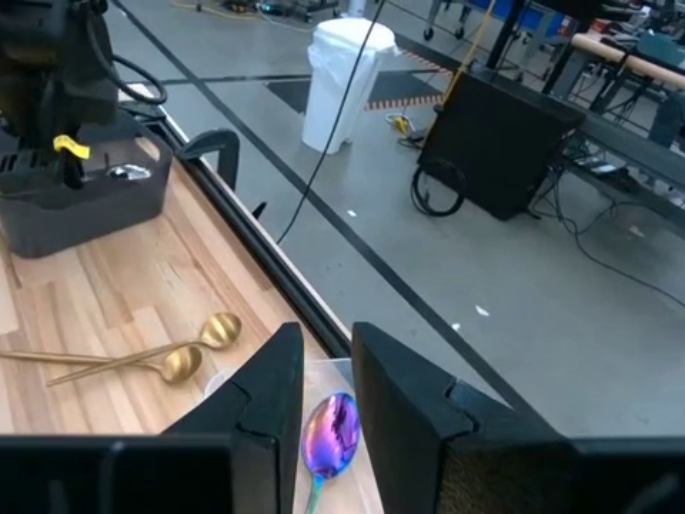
### What is the separation between the fingertips and the iridescent purple spoon seen at (331, 427) (inches)?
approximately 10.9 inches

